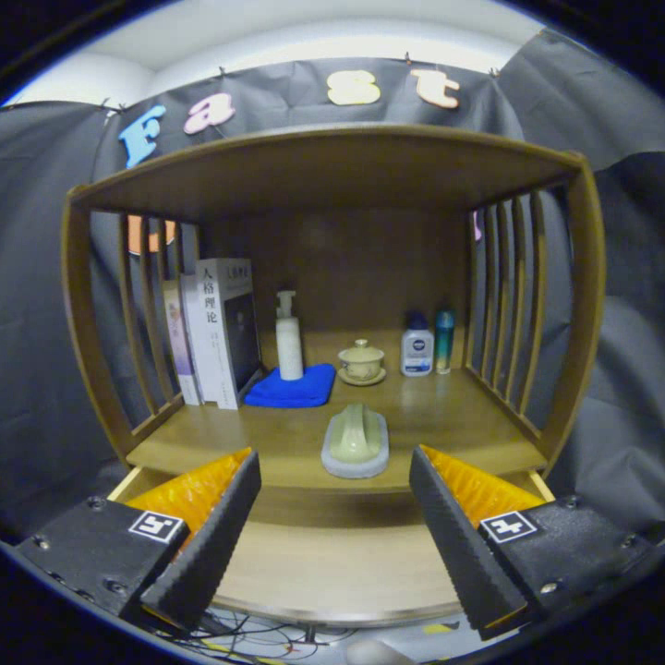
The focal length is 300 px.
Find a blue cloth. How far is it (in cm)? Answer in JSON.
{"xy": [277, 393], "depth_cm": 48.2}
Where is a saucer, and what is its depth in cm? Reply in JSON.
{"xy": [343, 375], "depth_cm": 56.5}
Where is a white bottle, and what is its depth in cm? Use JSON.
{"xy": [417, 338], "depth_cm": 55.5}
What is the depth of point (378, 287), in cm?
57.8
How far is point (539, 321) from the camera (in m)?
0.311
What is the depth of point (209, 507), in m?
0.084
